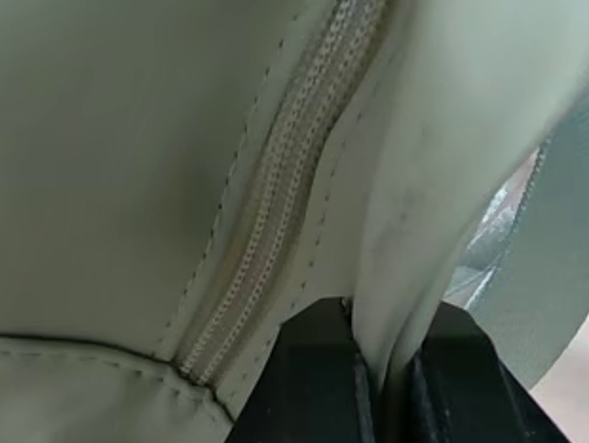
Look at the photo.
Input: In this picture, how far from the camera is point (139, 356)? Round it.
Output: 12 cm
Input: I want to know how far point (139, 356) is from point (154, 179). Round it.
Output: 3 cm
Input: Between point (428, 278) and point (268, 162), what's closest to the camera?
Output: point (428, 278)
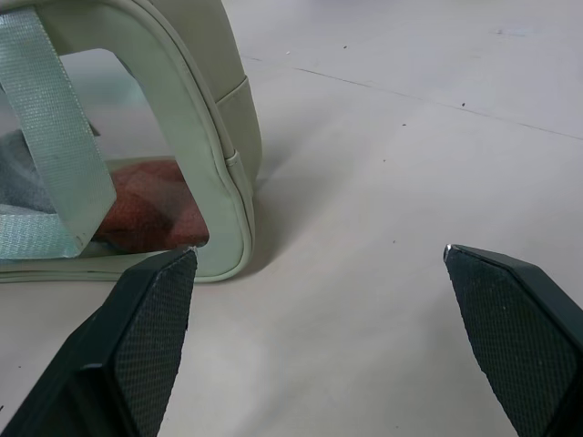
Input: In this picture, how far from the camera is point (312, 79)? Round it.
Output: 33 cm
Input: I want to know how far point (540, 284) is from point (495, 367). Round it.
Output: 2 cm
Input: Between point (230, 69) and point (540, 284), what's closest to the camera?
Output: point (540, 284)
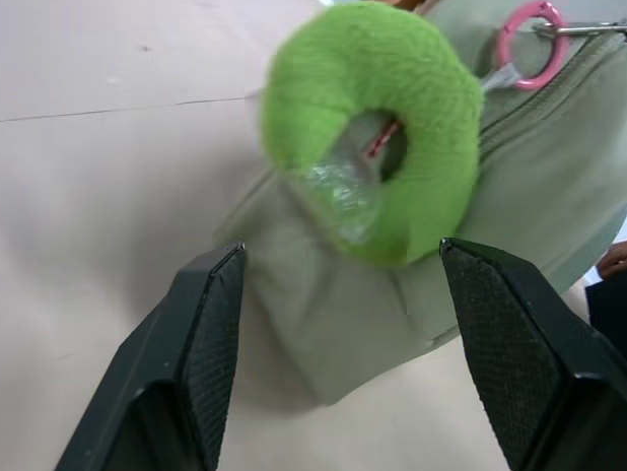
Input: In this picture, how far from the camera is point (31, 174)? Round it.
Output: 16 cm
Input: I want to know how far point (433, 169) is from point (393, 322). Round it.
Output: 5 cm
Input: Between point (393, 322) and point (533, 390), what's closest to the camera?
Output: point (533, 390)
